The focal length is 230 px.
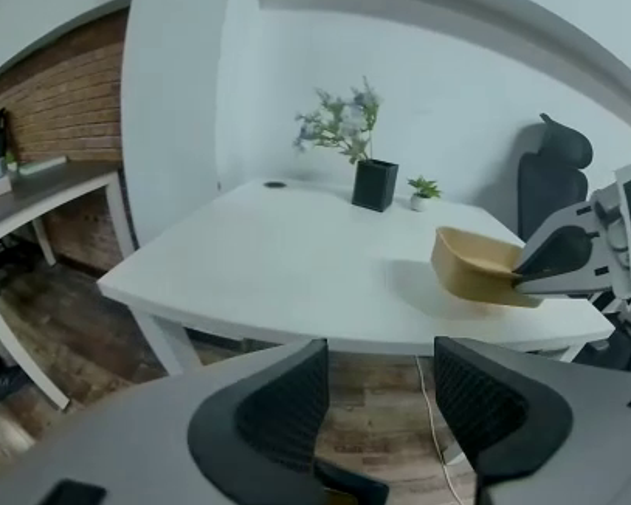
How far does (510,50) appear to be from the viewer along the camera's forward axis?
17.61 inches

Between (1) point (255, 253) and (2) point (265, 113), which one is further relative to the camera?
(2) point (265, 113)

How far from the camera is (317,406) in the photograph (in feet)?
0.309

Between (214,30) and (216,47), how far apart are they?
0.052 m

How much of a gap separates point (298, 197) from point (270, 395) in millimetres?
600

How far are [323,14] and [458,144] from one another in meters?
0.660

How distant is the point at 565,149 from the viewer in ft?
1.566

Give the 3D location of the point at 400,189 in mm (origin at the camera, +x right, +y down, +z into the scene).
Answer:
(309, -233, 804)

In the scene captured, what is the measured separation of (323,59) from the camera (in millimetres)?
632

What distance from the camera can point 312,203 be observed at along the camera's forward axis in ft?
1.988

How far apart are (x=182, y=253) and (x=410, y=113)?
760 millimetres

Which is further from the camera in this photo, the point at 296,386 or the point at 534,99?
the point at 534,99

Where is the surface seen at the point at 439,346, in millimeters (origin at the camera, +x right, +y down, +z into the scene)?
(51, 43, 90)

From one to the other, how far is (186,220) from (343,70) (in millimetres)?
647

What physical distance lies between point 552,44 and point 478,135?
1.722ft

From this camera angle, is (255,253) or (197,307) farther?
(255,253)

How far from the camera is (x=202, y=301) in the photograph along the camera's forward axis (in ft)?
0.953

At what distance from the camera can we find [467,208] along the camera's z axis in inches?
26.92

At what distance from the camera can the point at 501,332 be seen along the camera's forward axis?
0.238m

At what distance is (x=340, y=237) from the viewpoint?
45.2 centimetres

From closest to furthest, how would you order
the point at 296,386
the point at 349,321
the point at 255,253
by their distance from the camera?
the point at 296,386 < the point at 349,321 < the point at 255,253

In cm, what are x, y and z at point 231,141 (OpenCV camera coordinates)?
(-28.3, -34.4, 71.8)

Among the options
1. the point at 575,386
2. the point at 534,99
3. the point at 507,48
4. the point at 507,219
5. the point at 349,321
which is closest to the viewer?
the point at 575,386
